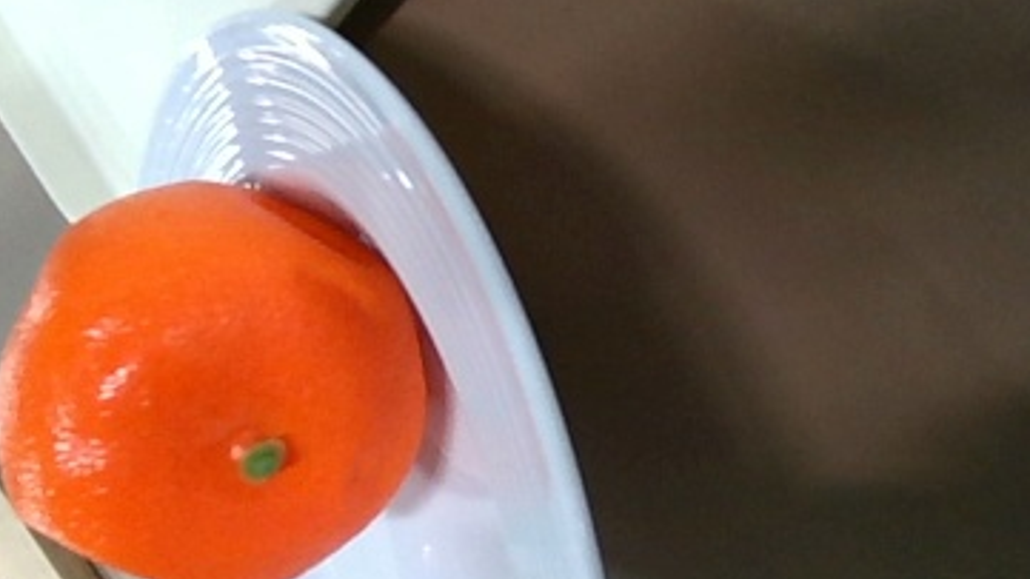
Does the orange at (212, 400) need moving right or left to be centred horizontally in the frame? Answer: right
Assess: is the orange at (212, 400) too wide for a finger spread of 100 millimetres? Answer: no
